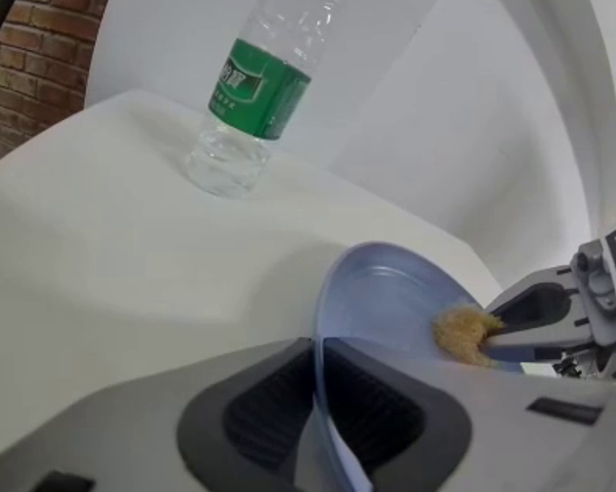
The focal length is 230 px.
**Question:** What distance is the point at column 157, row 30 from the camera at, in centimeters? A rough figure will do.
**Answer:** 20 cm

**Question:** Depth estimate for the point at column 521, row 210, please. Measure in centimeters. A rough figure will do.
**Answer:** 79 cm

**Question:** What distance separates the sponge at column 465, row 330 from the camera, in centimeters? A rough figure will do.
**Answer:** 19 cm

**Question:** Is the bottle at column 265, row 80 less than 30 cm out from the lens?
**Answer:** yes

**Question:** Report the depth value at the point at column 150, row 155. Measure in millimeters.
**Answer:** 183 mm

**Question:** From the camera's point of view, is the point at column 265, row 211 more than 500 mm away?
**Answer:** no

